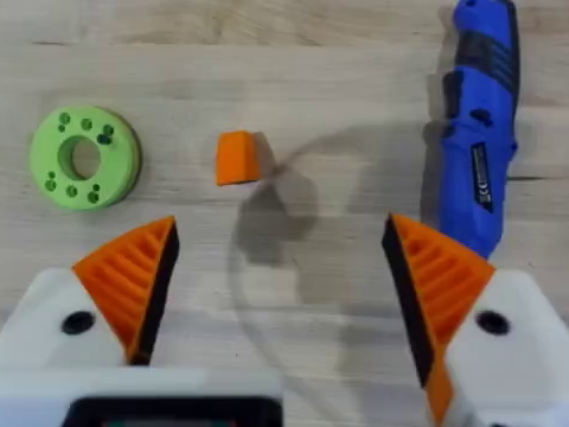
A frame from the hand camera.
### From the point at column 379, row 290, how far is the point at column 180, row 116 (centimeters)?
22.6 cm

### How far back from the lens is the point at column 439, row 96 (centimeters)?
35.7 cm

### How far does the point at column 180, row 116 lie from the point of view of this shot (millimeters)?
370 mm

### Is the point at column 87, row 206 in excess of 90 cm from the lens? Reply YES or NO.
NO

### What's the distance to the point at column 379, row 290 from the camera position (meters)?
0.373 m

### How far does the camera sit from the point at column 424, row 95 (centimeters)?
35.7 cm

